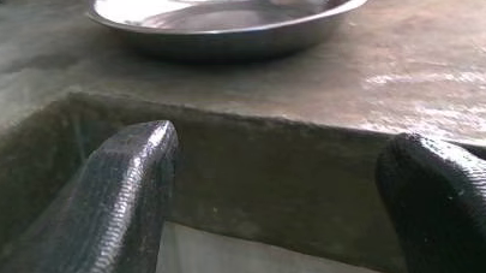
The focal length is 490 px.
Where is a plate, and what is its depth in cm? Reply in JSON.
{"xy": [231, 6], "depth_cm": 38.5}
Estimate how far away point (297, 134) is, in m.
0.220
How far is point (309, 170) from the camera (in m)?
0.226
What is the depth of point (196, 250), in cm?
31.4
